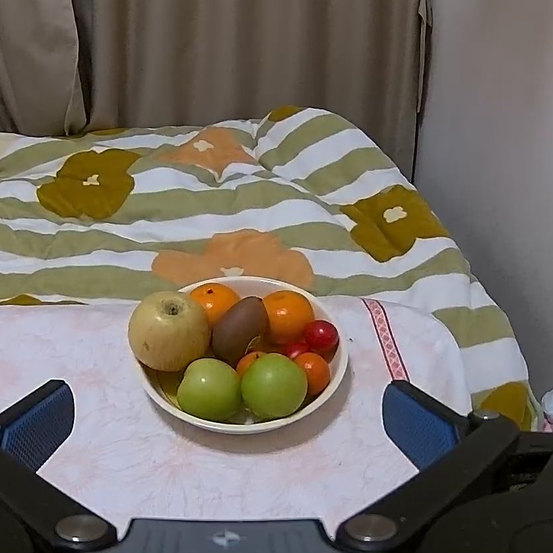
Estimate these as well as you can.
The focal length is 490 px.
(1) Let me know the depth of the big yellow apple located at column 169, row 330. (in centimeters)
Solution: about 40.6 cm
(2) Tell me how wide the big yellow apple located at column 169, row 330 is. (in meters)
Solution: about 0.071 m
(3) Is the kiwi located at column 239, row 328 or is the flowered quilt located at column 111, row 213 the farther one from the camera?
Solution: the flowered quilt
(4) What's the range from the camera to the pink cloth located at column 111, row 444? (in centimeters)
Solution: about 40.2 cm
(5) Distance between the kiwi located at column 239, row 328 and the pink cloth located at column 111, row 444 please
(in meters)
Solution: about 0.153 m
